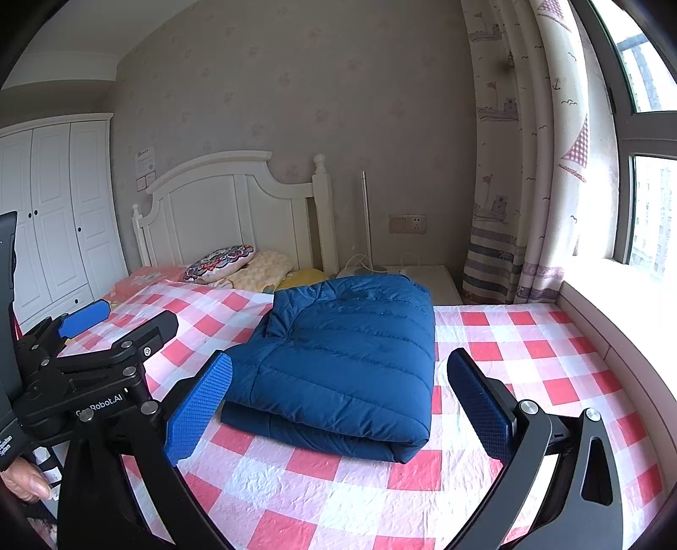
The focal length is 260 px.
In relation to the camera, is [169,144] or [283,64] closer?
[283,64]

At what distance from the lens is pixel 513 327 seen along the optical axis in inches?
18.04

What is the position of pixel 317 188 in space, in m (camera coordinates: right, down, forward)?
(-0.106, -0.439, 1.196)

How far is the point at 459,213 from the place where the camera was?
1.137 m

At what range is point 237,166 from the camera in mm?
1231

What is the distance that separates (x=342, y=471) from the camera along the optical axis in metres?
0.242

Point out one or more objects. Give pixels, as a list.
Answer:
- wardrobe (55, 212)

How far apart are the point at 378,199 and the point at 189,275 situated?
975 millimetres

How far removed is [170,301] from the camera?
23.17 inches

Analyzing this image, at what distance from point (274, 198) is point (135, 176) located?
1248mm

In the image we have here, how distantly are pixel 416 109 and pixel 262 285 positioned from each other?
1077mm

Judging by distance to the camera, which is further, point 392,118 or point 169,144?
point 169,144

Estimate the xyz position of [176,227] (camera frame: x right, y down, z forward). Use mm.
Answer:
(-1063, -346, 1438)

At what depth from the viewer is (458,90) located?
89.2 centimetres

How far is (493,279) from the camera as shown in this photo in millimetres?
864

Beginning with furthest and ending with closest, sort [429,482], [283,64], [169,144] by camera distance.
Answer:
[169,144] → [283,64] → [429,482]

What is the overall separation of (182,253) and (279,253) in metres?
0.759

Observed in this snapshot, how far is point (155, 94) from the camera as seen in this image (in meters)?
1.142
